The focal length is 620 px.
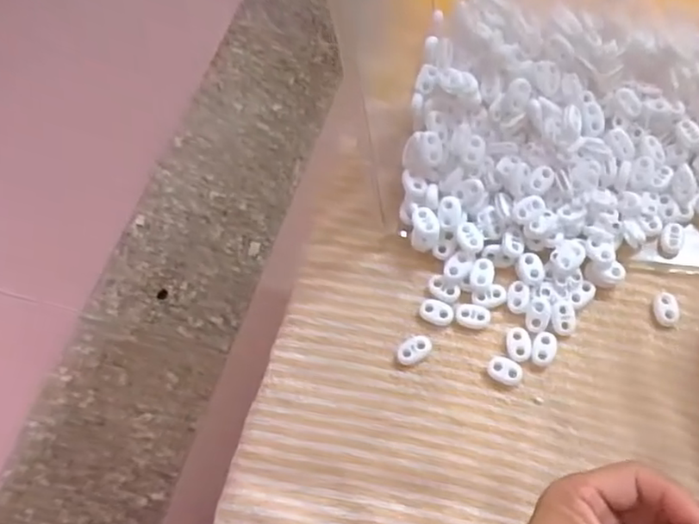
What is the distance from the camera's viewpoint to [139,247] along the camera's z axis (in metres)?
1.102

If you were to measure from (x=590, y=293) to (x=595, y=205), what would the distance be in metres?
0.057

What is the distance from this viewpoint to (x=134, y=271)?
3.566 feet

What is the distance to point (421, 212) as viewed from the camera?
405 millimetres

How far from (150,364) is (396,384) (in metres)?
0.683

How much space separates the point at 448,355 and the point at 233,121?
0.880m

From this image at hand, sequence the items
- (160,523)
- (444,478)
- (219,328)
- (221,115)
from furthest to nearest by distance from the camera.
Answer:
(221,115) > (219,328) > (160,523) > (444,478)

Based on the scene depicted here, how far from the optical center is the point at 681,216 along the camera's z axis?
1.254 feet

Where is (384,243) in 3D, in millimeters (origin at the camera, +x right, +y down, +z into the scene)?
(27, -12, 432)

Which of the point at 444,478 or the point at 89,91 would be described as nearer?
the point at 444,478

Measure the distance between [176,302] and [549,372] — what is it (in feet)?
2.508

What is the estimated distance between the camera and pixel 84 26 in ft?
3.690

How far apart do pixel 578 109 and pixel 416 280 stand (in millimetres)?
157

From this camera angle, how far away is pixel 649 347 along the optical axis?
0.361 m

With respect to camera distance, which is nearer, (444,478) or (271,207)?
(444,478)

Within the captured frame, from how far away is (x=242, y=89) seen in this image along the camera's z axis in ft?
3.964

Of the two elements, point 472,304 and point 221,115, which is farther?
point 221,115

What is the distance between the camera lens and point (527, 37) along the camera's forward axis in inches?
16.23

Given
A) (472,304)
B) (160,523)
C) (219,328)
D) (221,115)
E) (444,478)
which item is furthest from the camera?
(221,115)

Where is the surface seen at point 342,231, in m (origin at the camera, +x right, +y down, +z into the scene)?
(-0.002, -0.020, 0.440)

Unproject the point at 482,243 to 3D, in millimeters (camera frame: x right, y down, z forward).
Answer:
(88, -12, 399)

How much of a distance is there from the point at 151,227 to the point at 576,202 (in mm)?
858

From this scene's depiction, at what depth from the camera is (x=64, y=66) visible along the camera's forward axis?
108.1cm
